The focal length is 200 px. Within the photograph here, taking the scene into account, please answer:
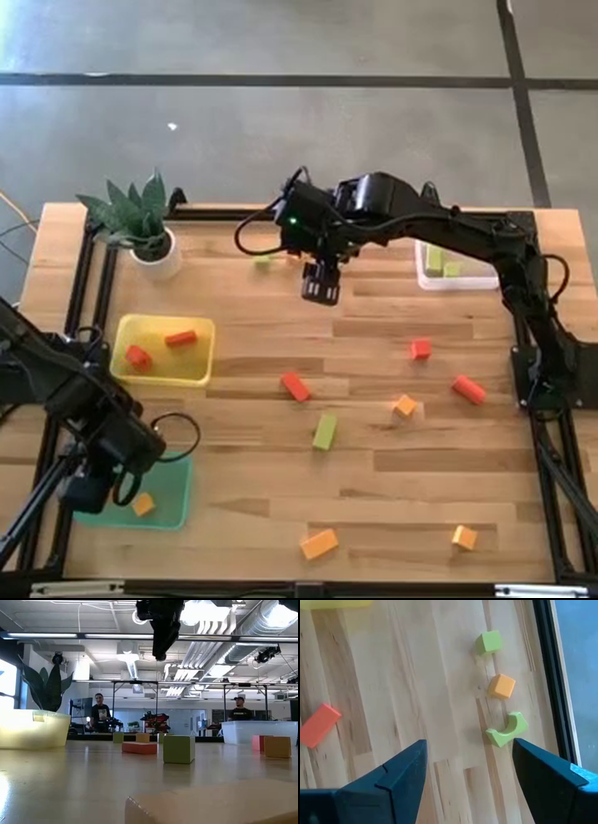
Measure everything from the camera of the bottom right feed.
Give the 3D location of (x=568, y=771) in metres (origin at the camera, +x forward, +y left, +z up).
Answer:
(0.067, -0.041, -0.020)

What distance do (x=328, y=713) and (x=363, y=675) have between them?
0.07 meters

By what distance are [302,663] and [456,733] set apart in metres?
0.25

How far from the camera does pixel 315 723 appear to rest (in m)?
0.28

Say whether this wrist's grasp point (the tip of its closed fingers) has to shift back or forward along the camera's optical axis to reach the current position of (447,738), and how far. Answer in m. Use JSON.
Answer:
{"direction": "forward", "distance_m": 0.226}

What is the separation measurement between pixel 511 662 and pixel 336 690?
0.949 ft

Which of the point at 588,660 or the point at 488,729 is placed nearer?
the point at 488,729

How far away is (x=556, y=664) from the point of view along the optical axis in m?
0.36

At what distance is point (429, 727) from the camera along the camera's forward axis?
1.081 ft

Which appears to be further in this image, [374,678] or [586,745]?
[586,745]

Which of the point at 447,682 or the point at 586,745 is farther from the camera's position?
the point at 586,745

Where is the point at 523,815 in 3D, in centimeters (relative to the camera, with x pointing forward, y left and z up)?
(36.2, -13.6, -18.9)

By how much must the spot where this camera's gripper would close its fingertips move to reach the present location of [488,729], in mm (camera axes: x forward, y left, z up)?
(238, -56, -11)

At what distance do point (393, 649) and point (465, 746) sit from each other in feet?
0.64

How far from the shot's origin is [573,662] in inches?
53.23

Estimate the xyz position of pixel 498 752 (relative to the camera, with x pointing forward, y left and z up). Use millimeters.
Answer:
(352, -88, -71)

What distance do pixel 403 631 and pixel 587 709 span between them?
1.49 meters

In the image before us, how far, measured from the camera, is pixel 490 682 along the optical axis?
0.35 m

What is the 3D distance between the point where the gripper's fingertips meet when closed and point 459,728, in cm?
23.0

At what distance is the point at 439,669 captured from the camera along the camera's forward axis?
1.088 feet

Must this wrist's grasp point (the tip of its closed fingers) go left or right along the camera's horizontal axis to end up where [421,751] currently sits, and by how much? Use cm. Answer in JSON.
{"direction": "left", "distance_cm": 2.5}

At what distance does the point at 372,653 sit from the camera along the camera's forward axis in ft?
1.02

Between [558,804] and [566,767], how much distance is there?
0.51 inches

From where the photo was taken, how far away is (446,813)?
33.6 cm

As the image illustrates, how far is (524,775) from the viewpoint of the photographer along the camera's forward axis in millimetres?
91
